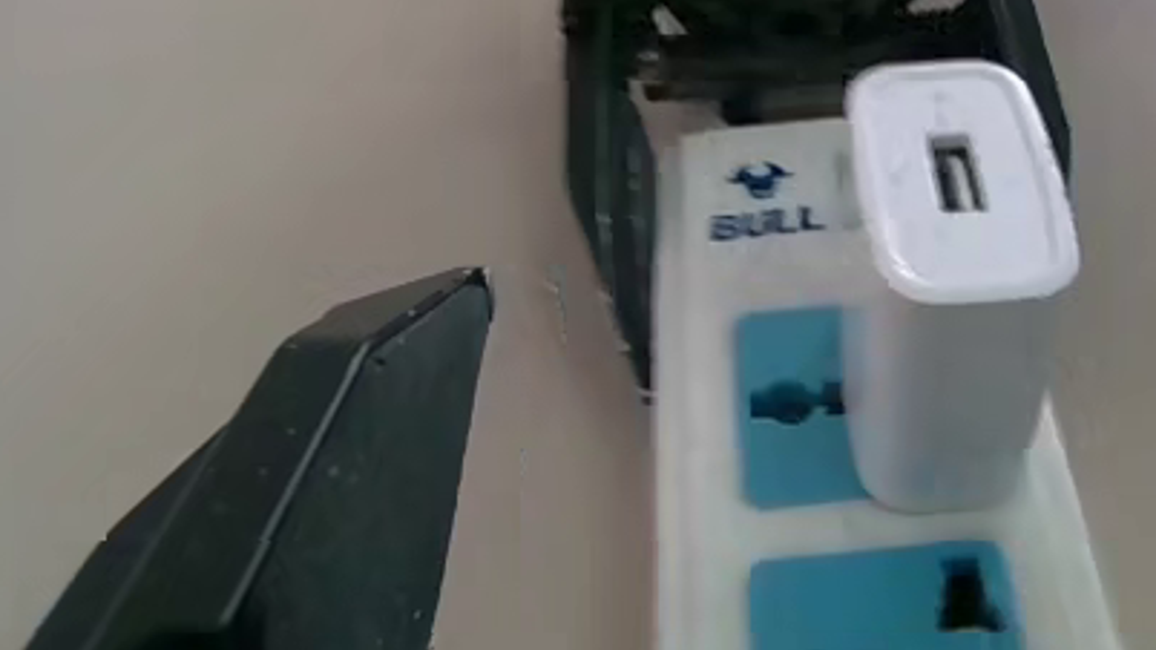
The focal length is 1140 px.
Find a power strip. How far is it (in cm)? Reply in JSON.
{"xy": [944, 648], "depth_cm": 14.6}
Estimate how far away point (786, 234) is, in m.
0.195
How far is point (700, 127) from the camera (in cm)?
24.7
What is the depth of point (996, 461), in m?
0.151
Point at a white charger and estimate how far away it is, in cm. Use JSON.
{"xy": [964, 202], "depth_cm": 13.8}
